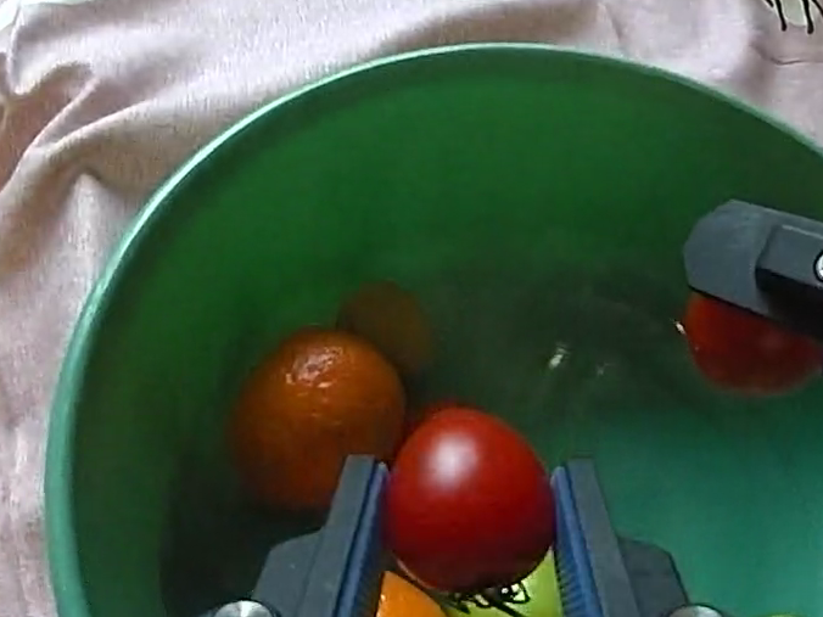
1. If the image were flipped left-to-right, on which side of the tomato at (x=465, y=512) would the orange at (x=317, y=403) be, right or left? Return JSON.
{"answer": "right"}
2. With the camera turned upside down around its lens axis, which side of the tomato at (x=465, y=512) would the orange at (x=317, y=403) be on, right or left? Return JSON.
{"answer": "right"}
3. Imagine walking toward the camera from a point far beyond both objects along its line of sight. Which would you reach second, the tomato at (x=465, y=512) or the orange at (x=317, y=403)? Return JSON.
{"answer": "the tomato"}
